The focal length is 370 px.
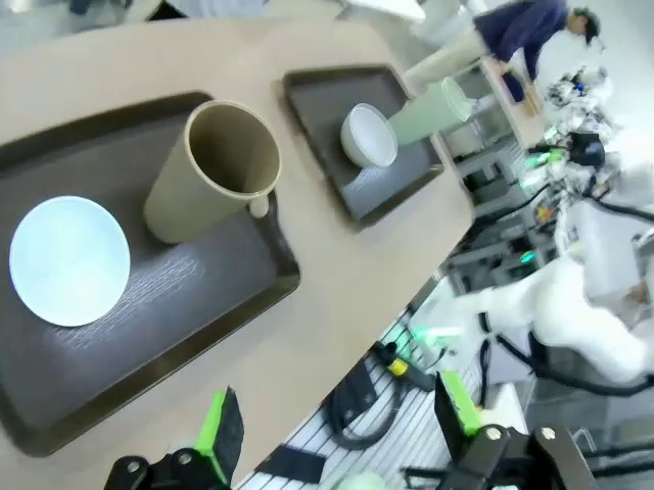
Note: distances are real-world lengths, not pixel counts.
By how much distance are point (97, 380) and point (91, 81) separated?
1.125 ft

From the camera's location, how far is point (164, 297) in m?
0.382

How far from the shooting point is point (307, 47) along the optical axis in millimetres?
698

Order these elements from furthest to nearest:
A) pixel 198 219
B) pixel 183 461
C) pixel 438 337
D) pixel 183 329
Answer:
pixel 438 337, pixel 183 329, pixel 198 219, pixel 183 461

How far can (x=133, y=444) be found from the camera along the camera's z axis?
31.3 centimetres

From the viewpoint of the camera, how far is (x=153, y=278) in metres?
0.377

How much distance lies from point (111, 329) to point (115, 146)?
20.5 centimetres

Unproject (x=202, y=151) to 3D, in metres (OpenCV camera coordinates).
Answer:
(-0.113, -0.096, 0.330)

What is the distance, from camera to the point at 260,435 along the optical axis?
0.429m

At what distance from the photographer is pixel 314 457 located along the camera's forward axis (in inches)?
25.03

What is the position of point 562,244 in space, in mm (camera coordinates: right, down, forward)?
(1268, -43, 1675)

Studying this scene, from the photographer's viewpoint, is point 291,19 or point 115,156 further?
point 291,19

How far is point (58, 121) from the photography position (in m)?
0.320

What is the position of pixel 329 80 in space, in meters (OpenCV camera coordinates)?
(0.016, -0.352, 0.702)

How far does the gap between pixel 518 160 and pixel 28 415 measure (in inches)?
85.60

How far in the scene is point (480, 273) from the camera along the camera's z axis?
2.442 metres

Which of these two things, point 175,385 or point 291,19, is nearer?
point 175,385

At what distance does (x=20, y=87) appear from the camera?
0.286 metres

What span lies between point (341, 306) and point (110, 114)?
441 mm

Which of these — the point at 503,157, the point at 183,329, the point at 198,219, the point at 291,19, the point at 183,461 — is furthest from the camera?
the point at 503,157

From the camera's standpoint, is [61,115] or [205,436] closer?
[205,436]

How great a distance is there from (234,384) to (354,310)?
0.260 meters

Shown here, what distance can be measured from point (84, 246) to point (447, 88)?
62.5cm
